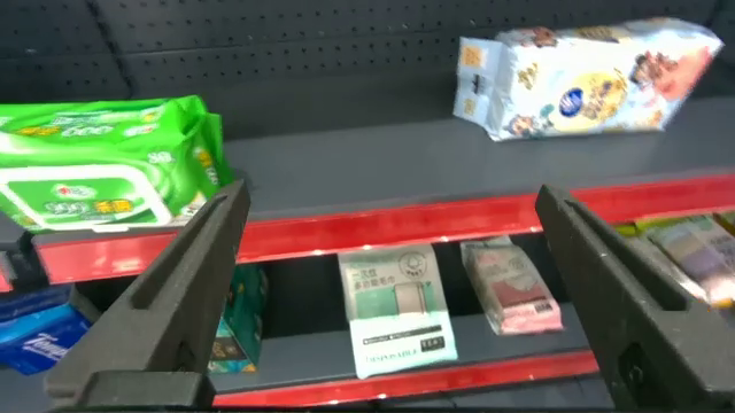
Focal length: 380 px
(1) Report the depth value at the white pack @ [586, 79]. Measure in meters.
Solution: approx. 0.375 m
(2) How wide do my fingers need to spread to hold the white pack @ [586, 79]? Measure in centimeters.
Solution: approx. 10.9 cm
